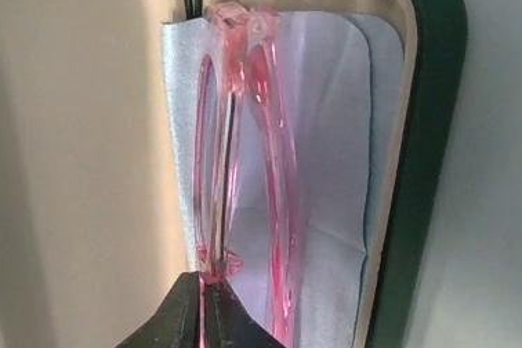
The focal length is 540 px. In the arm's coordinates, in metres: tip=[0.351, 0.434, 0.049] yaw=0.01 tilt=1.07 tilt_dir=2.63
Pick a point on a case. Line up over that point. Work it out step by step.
Case: at (29, 58)
Where the gripper would land: (278, 255)
Offset right in the picture ≈ -0.015 m
Offset up in the picture ≈ 0.061 m
Picture right, in the arm's axes = (cos(yaw), sin(yaw)) = (cos(0.01), sin(0.01)) = (1.000, 0.010)
Picture up, in the arm's axes = (-sin(yaw), cos(yaw)) = (-0.010, 1.000)
Move = offset right * picture right + offset up * picture up = -0.015 * (1.000, 0.010) + 0.061 * (-0.010, 1.000) = (-0.016, 0.061) m
New position = tip + move = (0.351, 0.434) + (-0.016, 0.061) = (0.335, 0.495) m
Length of the move = sqrt((-0.016)^2 + 0.061^2) = 0.063 m
Lined up already (within 0.02 m)? 0.063 >= 0.02, so no
